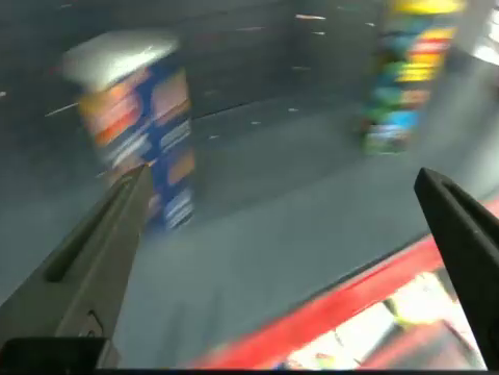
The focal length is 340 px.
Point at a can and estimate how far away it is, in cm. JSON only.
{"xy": [126, 69], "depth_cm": 27.1}
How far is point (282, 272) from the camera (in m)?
0.356
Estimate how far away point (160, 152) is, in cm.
32.6
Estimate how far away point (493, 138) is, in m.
0.536
